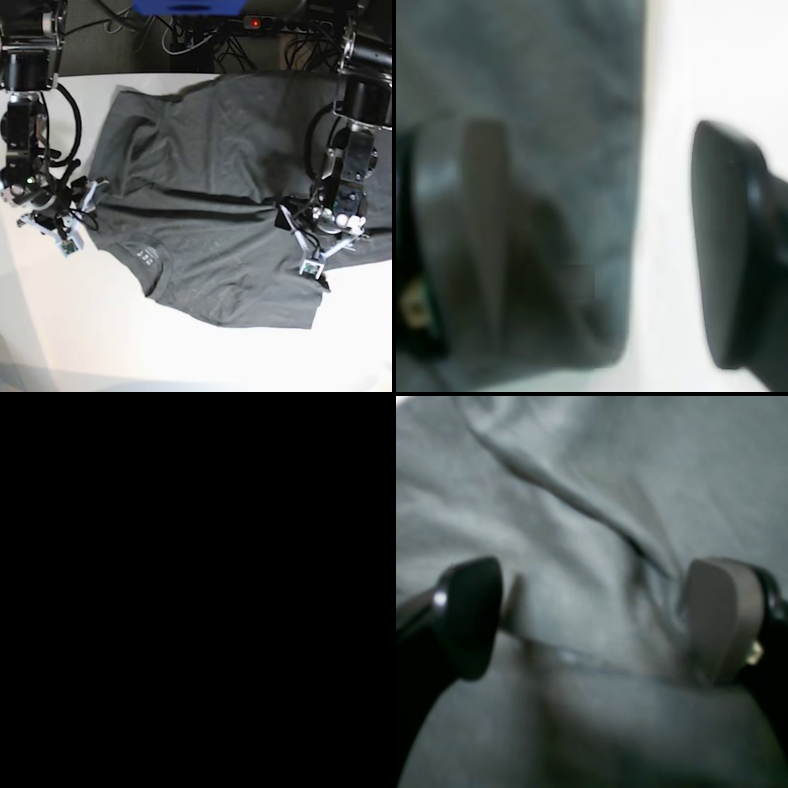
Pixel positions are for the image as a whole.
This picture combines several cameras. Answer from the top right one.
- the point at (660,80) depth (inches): 6
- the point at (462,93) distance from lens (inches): 5
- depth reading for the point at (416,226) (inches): 3
